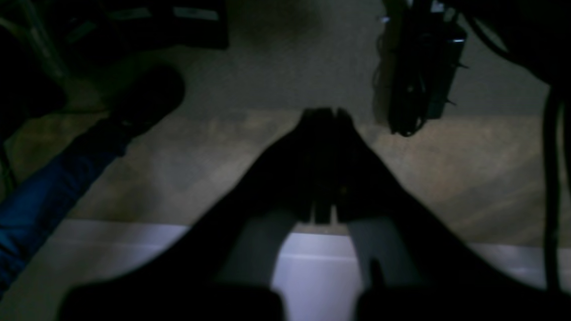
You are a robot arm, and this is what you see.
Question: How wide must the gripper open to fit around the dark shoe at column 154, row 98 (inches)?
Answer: 4.3 inches

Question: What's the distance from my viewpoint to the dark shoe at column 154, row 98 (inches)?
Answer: 26.8 inches

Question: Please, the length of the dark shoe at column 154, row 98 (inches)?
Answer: 7.7 inches

